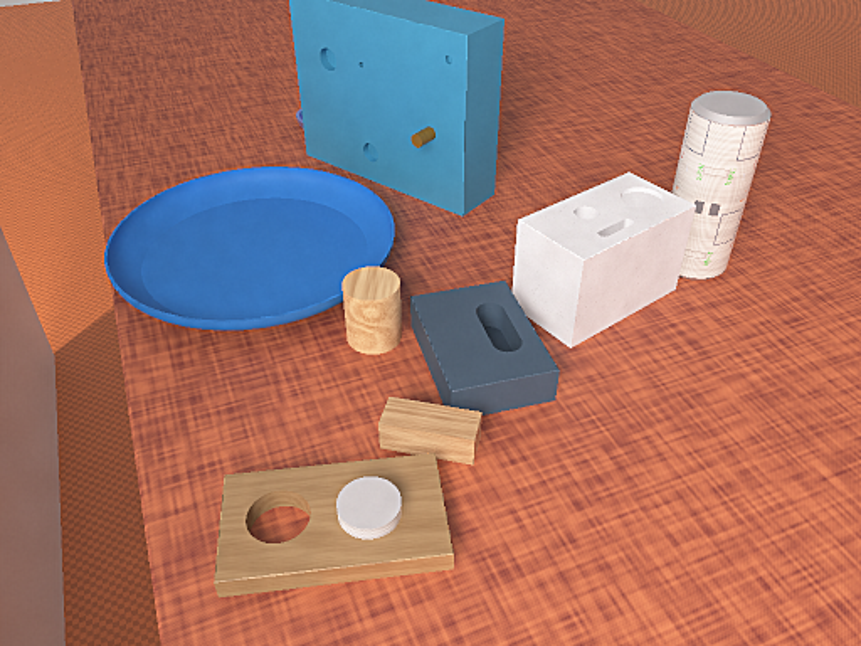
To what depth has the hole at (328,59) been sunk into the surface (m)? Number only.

0.008

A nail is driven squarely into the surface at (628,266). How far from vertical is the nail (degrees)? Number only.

90

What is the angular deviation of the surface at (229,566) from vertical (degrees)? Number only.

90

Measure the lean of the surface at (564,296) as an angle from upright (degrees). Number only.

0

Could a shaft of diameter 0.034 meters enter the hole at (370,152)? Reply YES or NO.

NO

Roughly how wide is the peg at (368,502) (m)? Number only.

0.034

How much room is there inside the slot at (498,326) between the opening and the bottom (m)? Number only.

0.021

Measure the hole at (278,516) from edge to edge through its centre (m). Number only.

0.034

